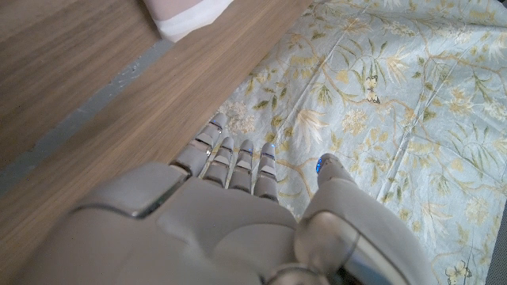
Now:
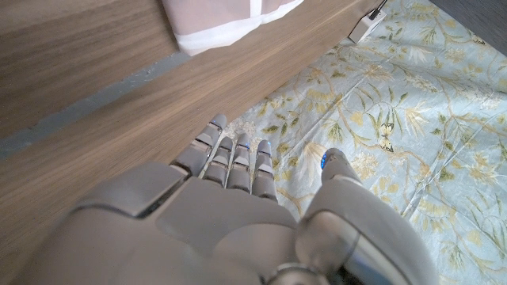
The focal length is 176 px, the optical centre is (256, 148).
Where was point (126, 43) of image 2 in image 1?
[107, 40]
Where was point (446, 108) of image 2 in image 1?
[424, 50]
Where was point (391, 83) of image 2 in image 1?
[371, 34]
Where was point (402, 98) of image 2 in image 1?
[382, 48]
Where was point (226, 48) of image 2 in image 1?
[207, 27]
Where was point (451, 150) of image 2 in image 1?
[431, 90]
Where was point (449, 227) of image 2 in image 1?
[435, 161]
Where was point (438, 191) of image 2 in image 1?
[423, 131]
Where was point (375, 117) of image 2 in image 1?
[359, 72]
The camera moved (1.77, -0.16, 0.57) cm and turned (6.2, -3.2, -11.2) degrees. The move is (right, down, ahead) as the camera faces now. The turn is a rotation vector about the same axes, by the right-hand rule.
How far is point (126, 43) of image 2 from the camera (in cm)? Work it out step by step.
In image 1: (107, 40)
Lens distortion: small, but non-square pixels can throw off triangulation
Depth: about 16.1 cm
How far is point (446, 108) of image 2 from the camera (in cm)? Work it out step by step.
In image 1: (424, 50)
Lens distortion: small, but non-square pixels can throw off triangulation
Depth: about 56.7 cm
